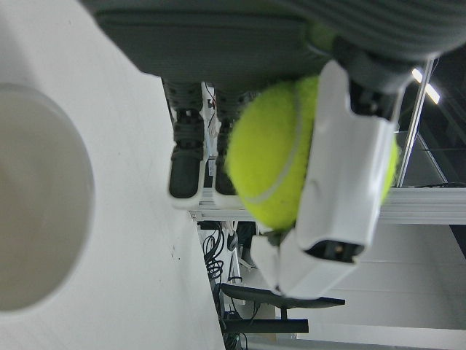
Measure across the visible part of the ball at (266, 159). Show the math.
Physical span ≈ 4.2 cm
Edge pixels: (257, 220), (279, 83)
Span in pixels = sqrt((279 - 257)^2 + (220 - 83)^2) = 139 px
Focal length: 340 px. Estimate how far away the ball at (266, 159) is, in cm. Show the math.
Distance = focal length * physical span / span in pixels = 340 * 4.2 / 139 = 10.3 cm
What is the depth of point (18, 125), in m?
0.165
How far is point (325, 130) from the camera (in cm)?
7.9
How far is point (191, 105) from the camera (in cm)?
15.5
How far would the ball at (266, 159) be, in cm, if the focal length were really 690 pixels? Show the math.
Distance = focal length * physical span / span in pixels = 690 * 4.2 / 139 = 20.8 cm
